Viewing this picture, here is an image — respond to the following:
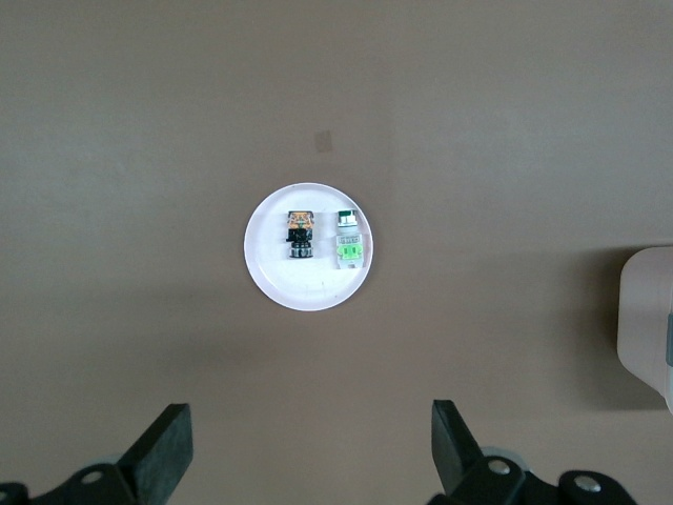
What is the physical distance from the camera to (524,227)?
59.9 centimetres

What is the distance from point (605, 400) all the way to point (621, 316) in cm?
14.2

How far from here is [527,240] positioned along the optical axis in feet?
1.97

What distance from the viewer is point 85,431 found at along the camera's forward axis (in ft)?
2.09

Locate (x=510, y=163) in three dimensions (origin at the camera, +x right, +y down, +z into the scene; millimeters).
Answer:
(247, -135, 587)

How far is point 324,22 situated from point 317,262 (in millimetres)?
336

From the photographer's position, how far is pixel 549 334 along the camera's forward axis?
0.62 meters

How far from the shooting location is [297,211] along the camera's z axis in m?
0.57

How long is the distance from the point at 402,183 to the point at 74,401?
605 millimetres

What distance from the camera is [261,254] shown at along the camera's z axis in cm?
60.0

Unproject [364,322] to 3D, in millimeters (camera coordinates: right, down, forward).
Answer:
(37, 98, 616)

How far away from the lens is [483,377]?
62.7 centimetres

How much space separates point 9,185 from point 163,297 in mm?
272

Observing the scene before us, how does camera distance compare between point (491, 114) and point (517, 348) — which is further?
point (517, 348)

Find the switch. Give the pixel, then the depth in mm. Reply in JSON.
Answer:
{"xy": [302, 236], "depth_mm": 572}

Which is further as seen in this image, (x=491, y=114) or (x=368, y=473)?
(x=368, y=473)

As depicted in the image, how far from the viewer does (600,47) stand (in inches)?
22.33

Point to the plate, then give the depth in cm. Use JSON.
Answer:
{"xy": [264, 266], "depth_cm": 60.3}
